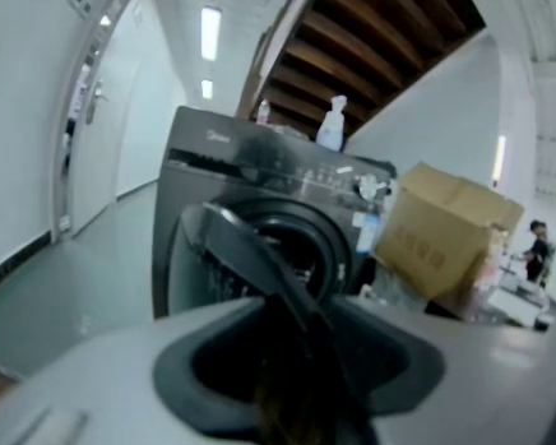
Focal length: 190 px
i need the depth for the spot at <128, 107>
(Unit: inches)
61.0
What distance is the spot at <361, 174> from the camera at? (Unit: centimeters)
46.1
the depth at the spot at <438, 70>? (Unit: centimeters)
111.9
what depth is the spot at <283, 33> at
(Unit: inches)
44.7
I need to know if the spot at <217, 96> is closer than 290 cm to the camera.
No
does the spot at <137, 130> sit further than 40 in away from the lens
Yes
